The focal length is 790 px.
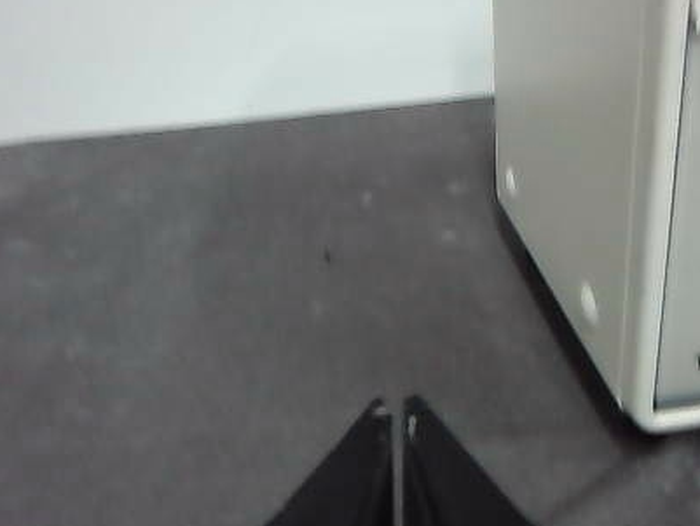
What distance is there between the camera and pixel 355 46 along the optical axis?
0.695 m

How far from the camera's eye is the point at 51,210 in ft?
1.925

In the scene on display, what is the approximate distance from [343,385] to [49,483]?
129mm

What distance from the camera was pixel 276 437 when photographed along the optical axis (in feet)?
1.139

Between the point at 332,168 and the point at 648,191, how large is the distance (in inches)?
15.01

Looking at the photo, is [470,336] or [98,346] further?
[98,346]

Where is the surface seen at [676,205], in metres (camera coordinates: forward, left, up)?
(0.243, -0.102, 0.018)

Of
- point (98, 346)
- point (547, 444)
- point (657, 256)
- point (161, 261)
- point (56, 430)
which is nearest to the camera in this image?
point (657, 256)

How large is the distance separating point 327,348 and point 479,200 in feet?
0.601

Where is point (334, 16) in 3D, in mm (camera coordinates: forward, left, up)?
(682, 14, 214)

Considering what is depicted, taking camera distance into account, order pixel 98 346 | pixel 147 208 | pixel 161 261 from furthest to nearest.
pixel 147 208, pixel 161 261, pixel 98 346

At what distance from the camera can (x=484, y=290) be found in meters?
0.432

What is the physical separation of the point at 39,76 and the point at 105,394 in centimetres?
41.1

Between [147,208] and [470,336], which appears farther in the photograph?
[147,208]

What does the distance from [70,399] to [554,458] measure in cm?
22.4

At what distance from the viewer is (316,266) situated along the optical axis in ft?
1.556

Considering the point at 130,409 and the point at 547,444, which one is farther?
the point at 130,409

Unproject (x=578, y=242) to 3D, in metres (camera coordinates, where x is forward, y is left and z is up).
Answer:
(0.315, -0.092, 0.008)

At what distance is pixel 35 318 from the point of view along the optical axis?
17.98 inches

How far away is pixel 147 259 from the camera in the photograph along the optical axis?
0.505m

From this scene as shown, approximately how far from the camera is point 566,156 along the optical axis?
31.6 centimetres

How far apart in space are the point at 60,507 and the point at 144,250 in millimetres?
217

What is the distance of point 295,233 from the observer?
516 mm
